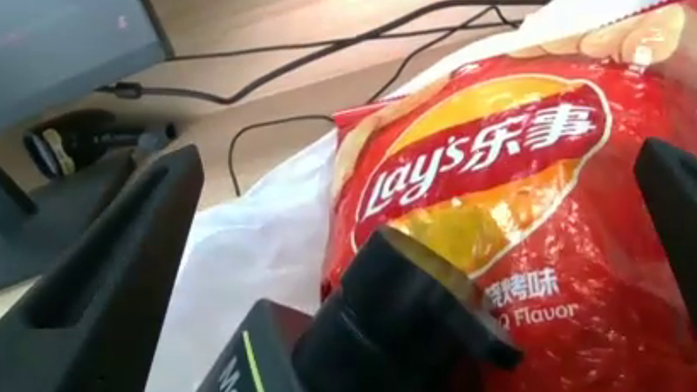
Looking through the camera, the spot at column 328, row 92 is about 47 cm away.
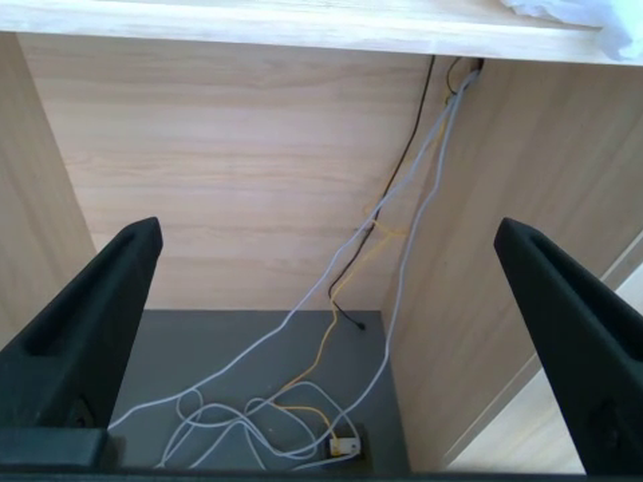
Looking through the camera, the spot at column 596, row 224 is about 46 cm away.
